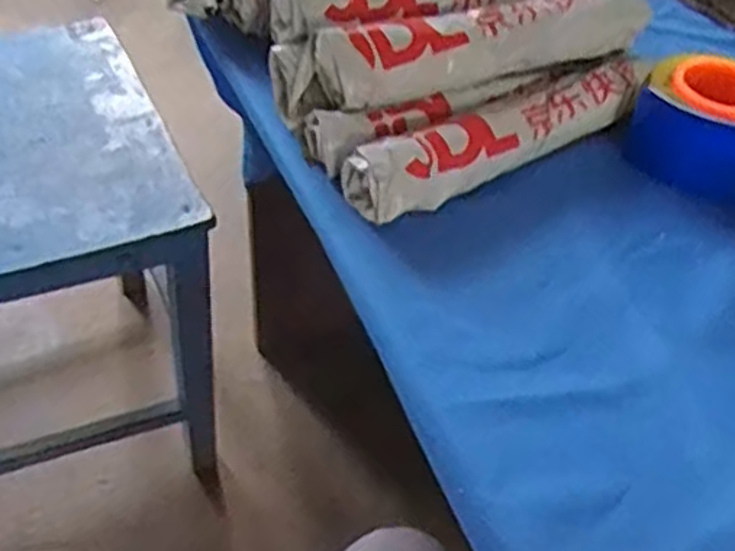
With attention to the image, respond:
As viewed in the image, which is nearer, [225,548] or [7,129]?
[7,129]

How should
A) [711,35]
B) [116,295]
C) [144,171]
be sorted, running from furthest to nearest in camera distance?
[116,295] → [144,171] → [711,35]

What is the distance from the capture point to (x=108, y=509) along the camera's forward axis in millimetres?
1133

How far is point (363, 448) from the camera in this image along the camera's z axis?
111.9 cm

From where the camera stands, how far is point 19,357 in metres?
1.291

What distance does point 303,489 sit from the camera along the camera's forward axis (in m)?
1.145

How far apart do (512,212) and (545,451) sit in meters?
0.188

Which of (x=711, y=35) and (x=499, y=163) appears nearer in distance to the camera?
(x=499, y=163)

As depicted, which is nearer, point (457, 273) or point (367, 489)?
point (457, 273)

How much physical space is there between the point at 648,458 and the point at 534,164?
0.800 ft

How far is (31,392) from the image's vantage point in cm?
127.8

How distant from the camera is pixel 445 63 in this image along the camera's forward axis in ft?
2.016

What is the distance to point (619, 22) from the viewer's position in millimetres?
648

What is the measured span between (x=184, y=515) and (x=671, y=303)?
30.68 inches

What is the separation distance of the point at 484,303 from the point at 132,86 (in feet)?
2.089

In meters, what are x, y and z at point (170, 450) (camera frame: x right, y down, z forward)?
(-0.263, 0.233, 1.186)

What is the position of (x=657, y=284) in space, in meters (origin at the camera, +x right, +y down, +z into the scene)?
(0.188, 0.006, 0.565)

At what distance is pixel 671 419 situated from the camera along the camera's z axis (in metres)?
0.492

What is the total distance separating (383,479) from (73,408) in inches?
19.62

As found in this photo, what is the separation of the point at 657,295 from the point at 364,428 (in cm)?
61.8

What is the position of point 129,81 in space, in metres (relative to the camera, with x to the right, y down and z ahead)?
(-0.273, -0.223, 1.025)

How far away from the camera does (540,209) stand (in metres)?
0.603

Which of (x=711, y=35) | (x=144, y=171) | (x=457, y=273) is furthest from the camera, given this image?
(x=144, y=171)
